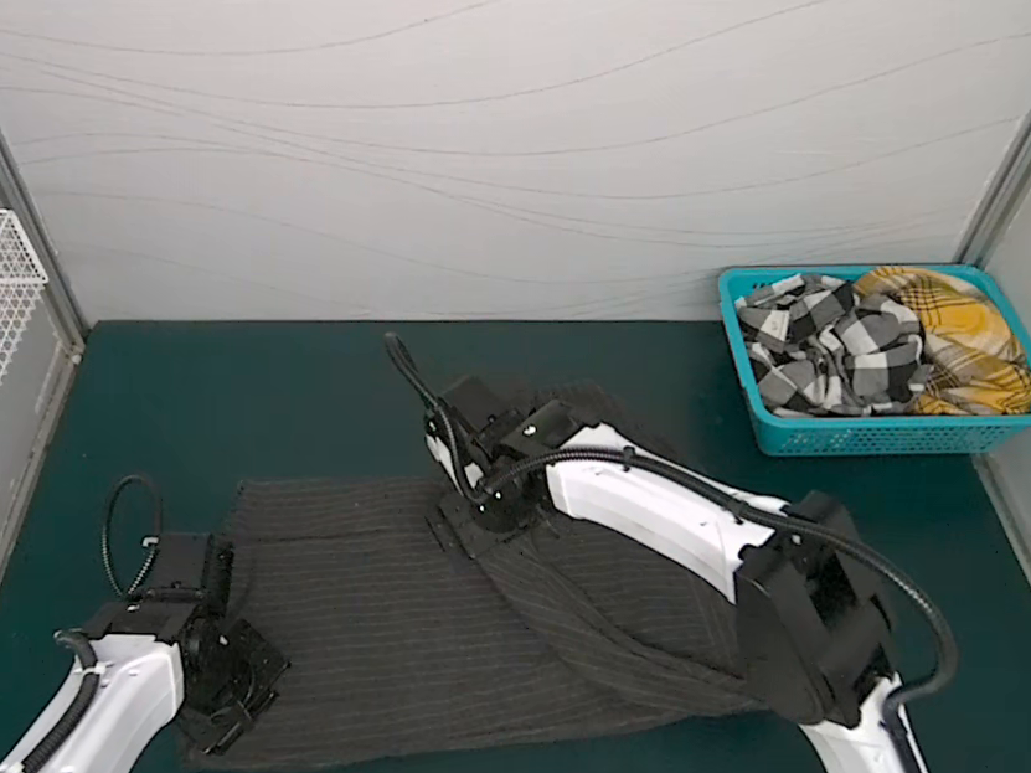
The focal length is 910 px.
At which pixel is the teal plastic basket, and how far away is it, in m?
(783, 436), 1.065 m
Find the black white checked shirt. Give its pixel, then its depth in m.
(819, 345), 1.119 m
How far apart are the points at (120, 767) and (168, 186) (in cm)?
76.1
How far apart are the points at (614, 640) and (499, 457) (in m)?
0.283
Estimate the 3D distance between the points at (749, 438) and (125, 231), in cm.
82.8
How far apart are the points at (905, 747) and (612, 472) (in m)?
0.266
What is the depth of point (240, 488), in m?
1.070
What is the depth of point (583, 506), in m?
0.683
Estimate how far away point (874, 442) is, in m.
1.070
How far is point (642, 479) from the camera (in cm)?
65.6
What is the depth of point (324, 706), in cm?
90.2
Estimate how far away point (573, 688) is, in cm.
90.0
